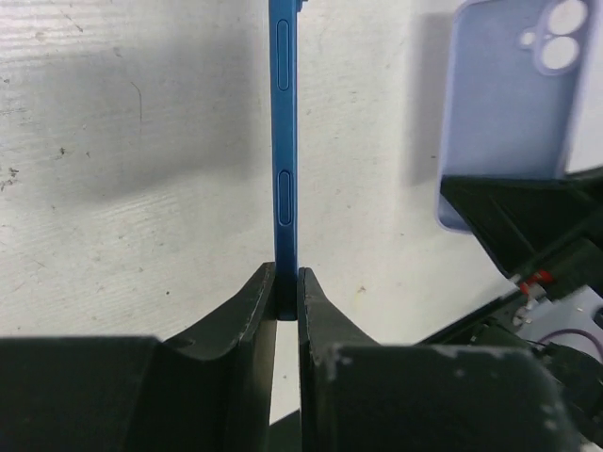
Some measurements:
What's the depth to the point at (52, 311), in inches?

approx. 8.2 in

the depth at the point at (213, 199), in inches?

approx. 9.2 in

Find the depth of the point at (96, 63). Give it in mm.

approx. 178 mm

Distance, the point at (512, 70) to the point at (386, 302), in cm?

approx. 21.9 cm

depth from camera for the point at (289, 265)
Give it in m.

approx. 0.132 m

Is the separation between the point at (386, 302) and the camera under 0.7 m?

yep

